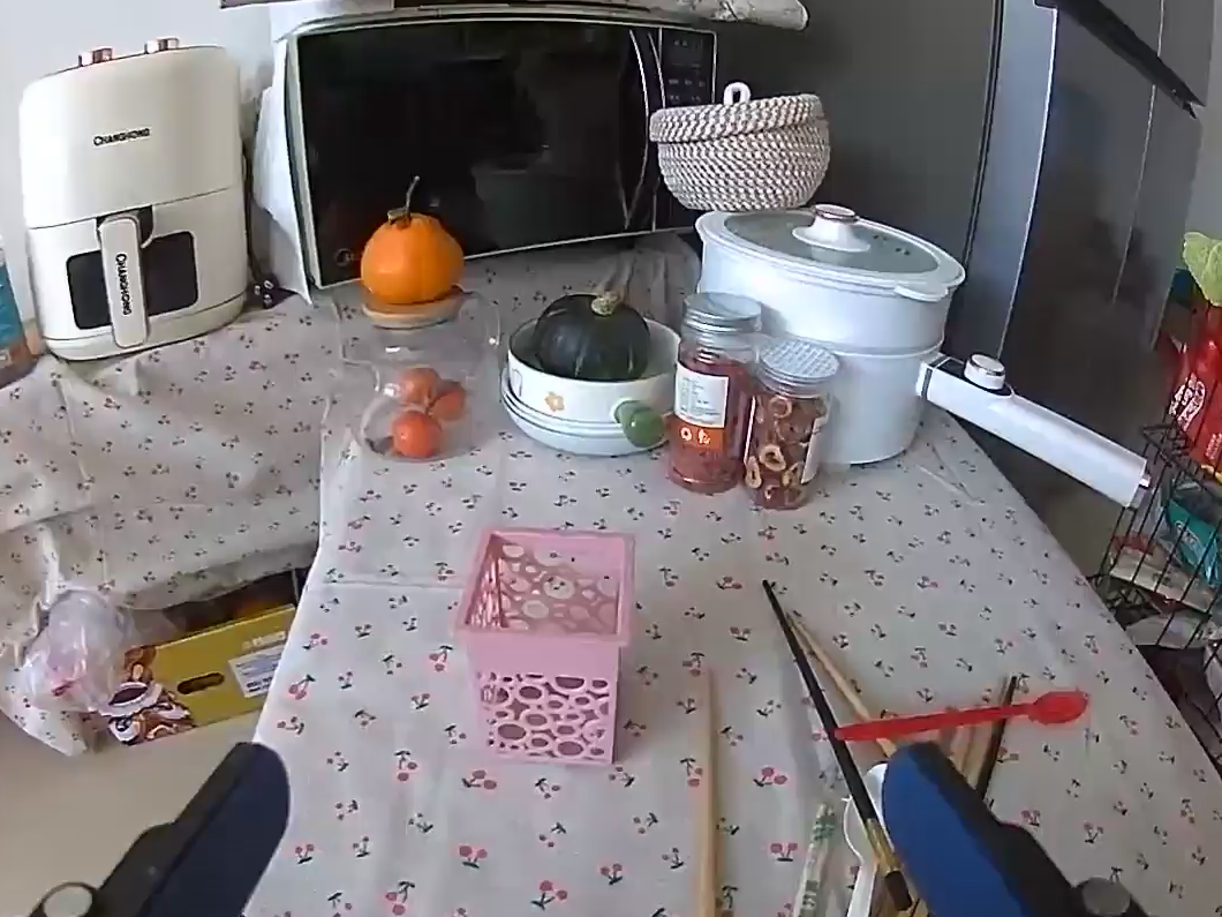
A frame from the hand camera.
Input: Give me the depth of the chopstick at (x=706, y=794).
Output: ~34.1 centimetres.
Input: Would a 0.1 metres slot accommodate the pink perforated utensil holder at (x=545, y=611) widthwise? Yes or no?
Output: Yes.
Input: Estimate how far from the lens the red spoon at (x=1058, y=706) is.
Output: ~36.8 centimetres.
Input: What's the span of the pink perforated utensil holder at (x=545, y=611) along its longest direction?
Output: ~11.7 centimetres.
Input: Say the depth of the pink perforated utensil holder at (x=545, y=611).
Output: ~38.0 centimetres.
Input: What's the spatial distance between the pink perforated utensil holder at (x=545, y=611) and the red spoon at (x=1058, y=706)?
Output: ~32.8 centimetres.
